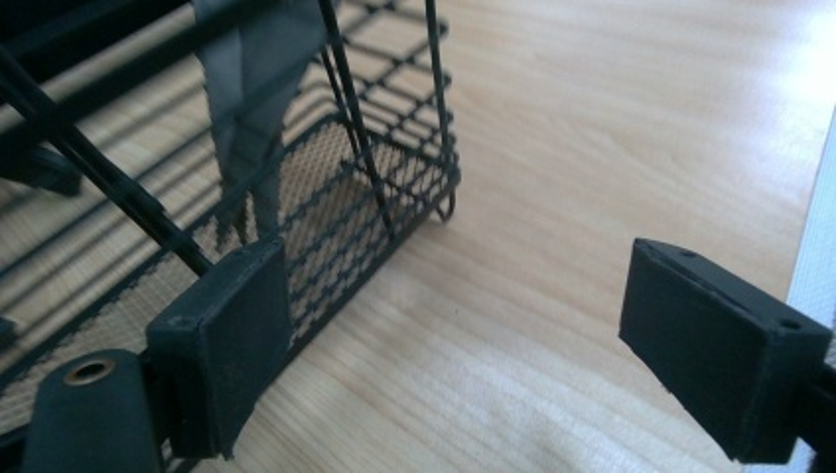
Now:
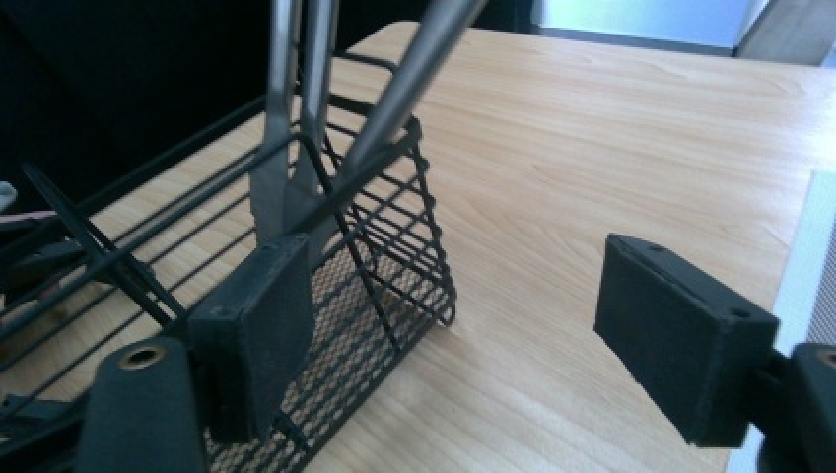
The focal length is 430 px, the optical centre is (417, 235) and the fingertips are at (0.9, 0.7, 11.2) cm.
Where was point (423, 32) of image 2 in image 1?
out of view
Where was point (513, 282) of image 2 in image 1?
[519, 174]
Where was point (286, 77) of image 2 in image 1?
out of view
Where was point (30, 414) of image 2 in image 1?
out of view
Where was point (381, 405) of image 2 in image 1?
[369, 308]
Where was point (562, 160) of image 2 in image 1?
[566, 49]
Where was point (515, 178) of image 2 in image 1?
[515, 67]
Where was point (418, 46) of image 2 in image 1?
out of view
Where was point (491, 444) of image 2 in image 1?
[504, 345]
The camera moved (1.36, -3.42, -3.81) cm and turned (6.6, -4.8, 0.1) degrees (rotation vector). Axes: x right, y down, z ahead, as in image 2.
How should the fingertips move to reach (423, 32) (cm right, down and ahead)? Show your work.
In image 1: out of view, so can't triangulate
Estimated depth ≈ 12.1 cm
Right of the camera = (x - centre x) * depth / focal length = (423 - 417) * 12.1 / 430 = 0.2 cm
Down from the camera = (y - centre y) * depth / focal length = (32 - 235) * 12.1 / 430 = -5.7 cm
Offset = (right, down, depth) - fingertips = (0.2, -5.7, 12.1) - (0.9, 0.7, 11.2) = (-0.7, -6.4, 0.9) cm
Between the fingers? no
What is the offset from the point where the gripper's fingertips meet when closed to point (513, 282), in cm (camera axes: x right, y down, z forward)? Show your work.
In image 1: (519, 174)
Lens distortion: small
Without the rotation = (519, 174) rotated by (-6.6, 4.8, -0.1) degrees = (557, 223)
Shift in y = 223 - 282 = -59 px
Pixels from centre = 223 - 235 = -12 px
Depth = (focal length * move down - pixels from centre * move ahead) / shift = (430 * (-3.42) - (-12) * (-3.81)) / (-59) = (-1470.6 - 45.72) / (-59) = -1516.32 / (-59) = 25.7 cm
Right of the camera = (x - centre x) * depth / focal length = (513 - 417) * 25.7 / 430 = 5.7 cm
Down from the camera = (y - centre y) * depth / focal length = (282 - 235) * 25.7 / 430 = 2.8 cm
Offset = (right, down, depth) - fingertips = (5.7, 2.8, 25.7) - (0.9, 0.7, 11.2) = (4.8, 2.1, 14.5) cm
Between the fingers? no
